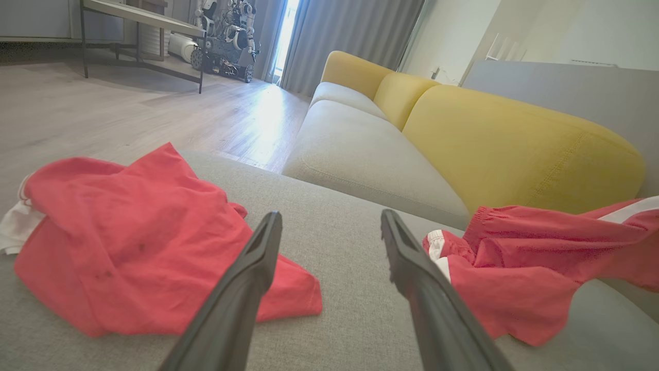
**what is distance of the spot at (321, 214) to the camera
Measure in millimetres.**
388 mm

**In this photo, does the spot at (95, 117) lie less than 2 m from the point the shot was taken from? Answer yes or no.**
yes

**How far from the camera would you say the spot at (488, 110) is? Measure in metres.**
0.902 m

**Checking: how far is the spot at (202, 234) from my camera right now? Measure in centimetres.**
23.7 cm

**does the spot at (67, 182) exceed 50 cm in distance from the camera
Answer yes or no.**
no

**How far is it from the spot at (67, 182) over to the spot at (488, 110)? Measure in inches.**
43.6 in

